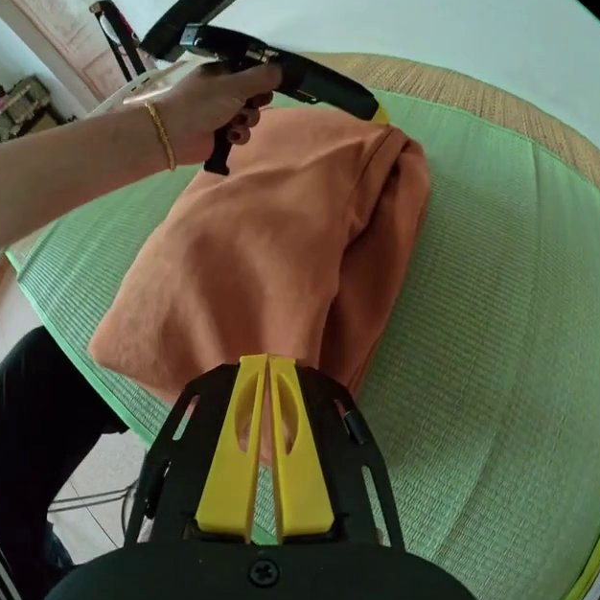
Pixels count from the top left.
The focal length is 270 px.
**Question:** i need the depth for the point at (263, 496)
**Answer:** About 18.6 centimetres.

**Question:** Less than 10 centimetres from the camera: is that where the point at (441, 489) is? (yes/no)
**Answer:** No.

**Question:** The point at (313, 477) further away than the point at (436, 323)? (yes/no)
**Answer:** No.

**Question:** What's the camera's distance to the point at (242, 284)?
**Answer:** Its depth is about 23.3 centimetres.

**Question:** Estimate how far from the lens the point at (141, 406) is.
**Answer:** Looks like 25.9 centimetres.

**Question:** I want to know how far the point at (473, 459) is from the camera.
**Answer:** Somewhere near 19.3 centimetres.

